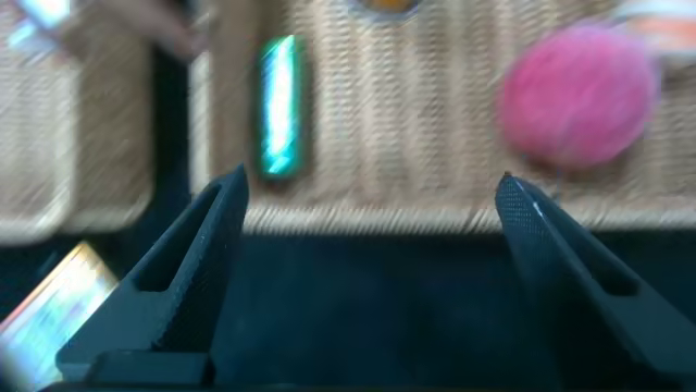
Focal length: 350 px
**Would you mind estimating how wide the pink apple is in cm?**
6.2 cm.

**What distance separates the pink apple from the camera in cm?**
15.0 cm.

